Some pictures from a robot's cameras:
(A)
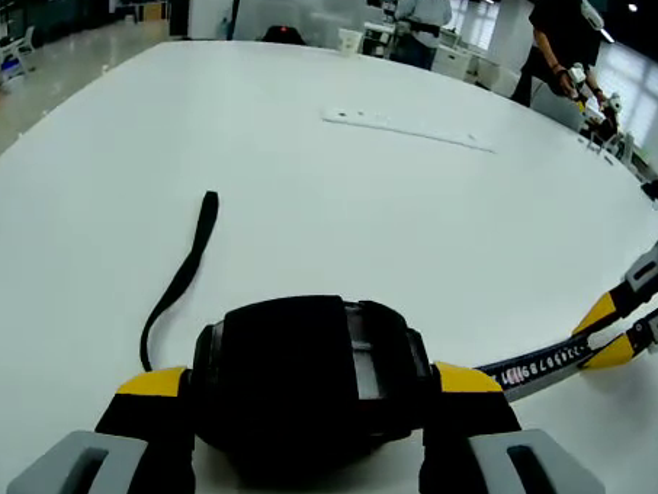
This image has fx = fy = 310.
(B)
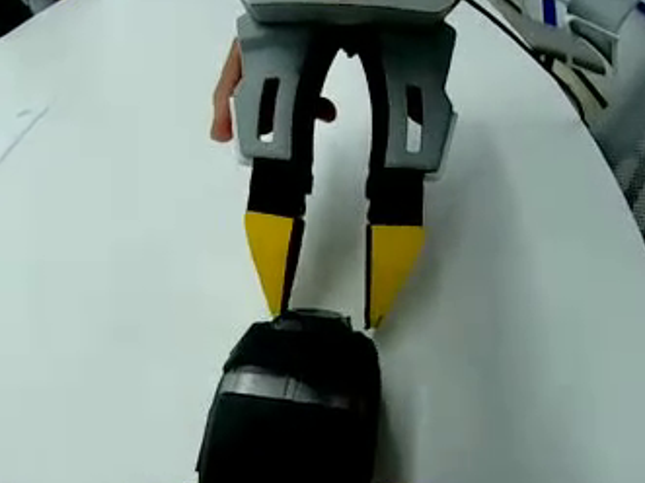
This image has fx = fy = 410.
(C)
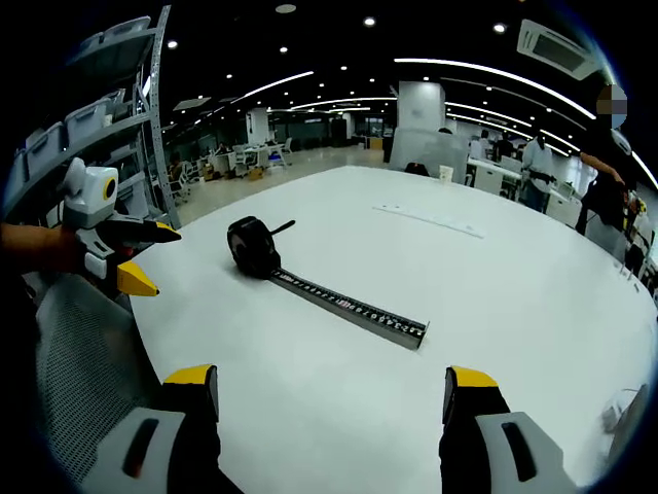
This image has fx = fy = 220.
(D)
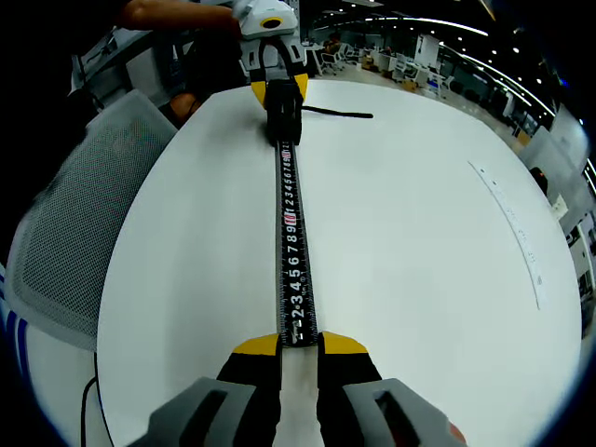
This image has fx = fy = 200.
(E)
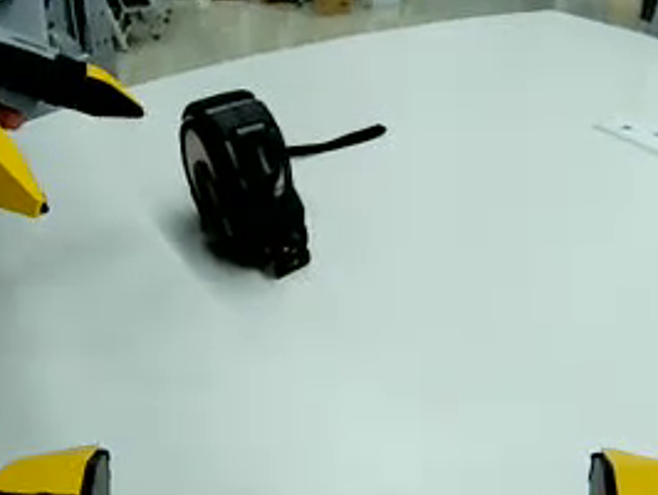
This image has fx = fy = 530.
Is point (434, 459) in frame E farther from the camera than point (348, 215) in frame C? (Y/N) N
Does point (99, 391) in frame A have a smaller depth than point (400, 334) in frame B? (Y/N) Y
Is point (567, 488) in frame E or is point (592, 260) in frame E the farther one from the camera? point (592, 260) in frame E
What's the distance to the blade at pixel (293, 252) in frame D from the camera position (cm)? around 15.2 cm
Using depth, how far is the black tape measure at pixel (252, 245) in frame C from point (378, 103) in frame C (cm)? around 622.4 cm
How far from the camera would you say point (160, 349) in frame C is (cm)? around 20.1 cm
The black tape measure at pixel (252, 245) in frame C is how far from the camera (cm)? around 29.6 cm
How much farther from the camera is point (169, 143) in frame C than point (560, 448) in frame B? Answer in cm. 370.4 cm
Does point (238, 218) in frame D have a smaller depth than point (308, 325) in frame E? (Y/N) Y
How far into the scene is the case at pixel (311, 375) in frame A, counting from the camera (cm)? around 7.7 cm
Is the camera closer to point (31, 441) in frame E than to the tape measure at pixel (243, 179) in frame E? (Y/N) Y
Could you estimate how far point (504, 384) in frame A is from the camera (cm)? around 16.0 cm
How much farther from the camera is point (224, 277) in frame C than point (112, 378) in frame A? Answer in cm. 19.8 cm
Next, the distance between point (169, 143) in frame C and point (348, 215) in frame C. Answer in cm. around 623.8 cm
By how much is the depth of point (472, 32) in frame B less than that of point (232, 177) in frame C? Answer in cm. 386.9 cm
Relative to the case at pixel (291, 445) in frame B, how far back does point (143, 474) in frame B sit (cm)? around 6.7 cm
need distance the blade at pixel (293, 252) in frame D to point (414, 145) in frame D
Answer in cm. around 27.8 cm
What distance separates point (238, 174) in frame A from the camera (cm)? around 27.7 cm
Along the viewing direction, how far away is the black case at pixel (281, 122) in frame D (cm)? around 21.8 cm
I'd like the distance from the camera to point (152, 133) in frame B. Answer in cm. around 33.3 cm
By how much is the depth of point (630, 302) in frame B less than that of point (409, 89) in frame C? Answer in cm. 341.5 cm
